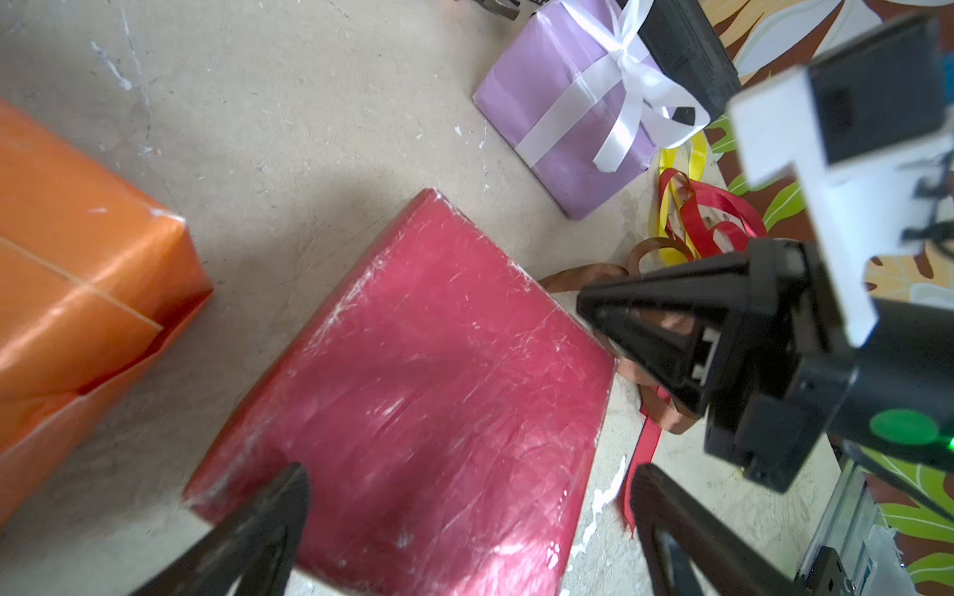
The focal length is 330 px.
Q1. the move, not forward, that aims the claw at the white ribbon @ 654,94 (mm)?
A1. 134 mm to the right, then 101 mm up

Q2. What is the two-direction offset between the gripper axis and the lilac box @ 551,52 (mm)?
A2. 53 mm to the right, then 124 mm up

Q3. If we only count the gripper's forward direction, how far is the lilac box @ 551,52 from the fingertips (mm)?
A3. 212 mm

